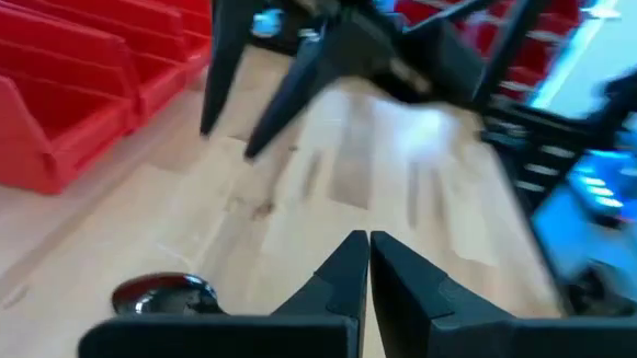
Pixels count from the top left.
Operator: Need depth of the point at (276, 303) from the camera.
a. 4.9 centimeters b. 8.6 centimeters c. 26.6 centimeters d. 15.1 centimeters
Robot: c
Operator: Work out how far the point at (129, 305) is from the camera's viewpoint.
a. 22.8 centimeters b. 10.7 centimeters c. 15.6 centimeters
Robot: a
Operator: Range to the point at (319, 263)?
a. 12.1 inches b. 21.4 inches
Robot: a
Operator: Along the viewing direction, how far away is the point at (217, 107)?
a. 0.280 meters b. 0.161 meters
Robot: b
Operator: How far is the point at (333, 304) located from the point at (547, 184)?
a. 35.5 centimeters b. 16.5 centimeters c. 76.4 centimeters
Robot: c
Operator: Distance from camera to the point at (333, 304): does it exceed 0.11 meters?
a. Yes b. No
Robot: b
